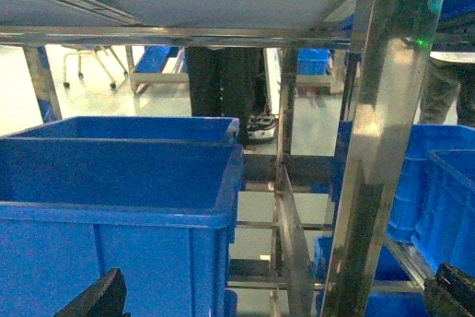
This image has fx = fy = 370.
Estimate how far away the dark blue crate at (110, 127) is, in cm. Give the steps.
Actual span ≈ 49.5 cm
Edges: (41, 125), (238, 131)
Span in pixels = √((238 - 41)² + (131 - 125)²) = 197 px
Distance = focal length · actual span / span in pixels = 370 · 49.5 / 197 = 93.0 cm
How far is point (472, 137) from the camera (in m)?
0.98
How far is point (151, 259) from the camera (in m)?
0.40
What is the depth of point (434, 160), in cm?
56.4
